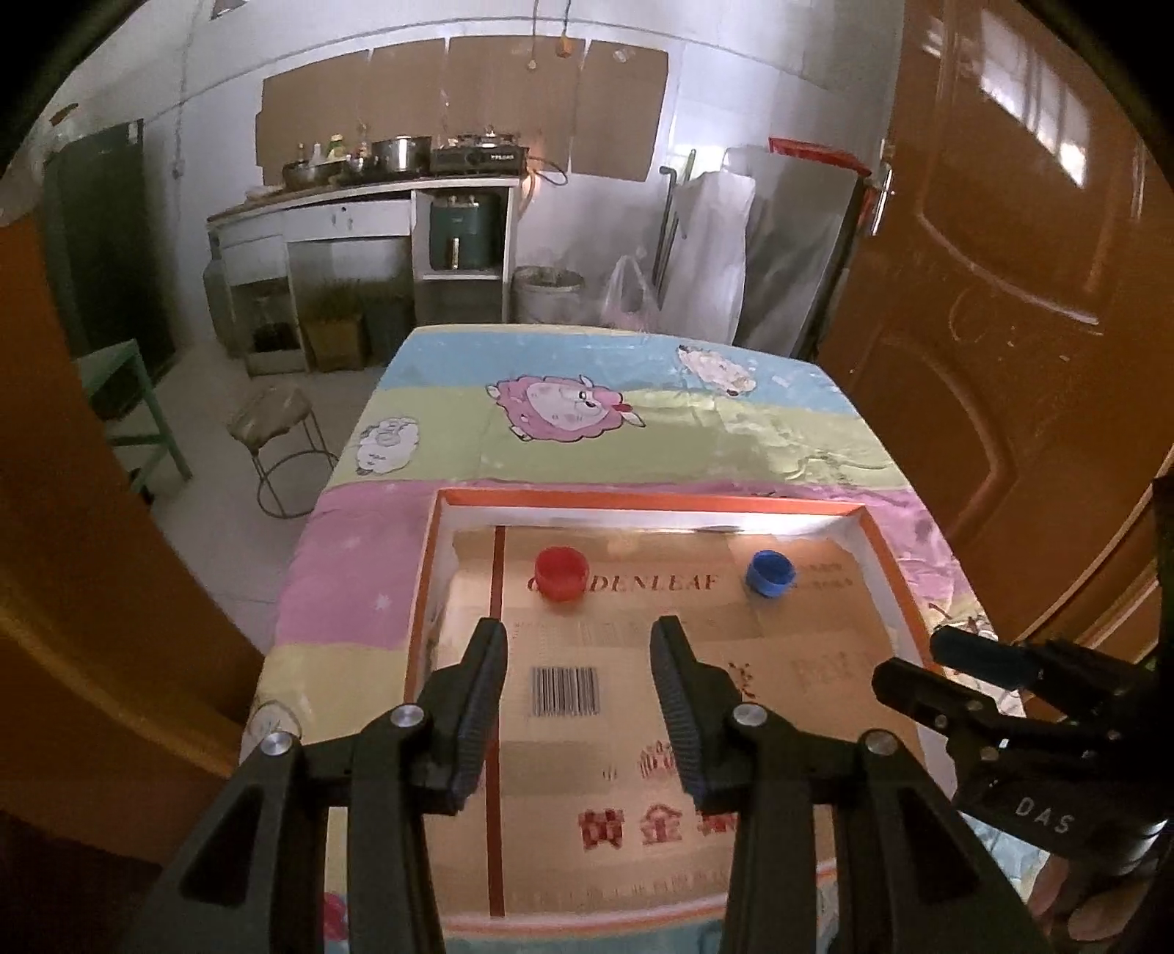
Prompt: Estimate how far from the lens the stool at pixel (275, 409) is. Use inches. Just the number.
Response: 37.2

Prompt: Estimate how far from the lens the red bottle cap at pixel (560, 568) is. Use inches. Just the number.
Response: 9.7

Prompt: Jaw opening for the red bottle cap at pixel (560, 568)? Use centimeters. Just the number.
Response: 2.9

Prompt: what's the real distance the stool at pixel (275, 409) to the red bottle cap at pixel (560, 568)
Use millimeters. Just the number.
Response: 1086

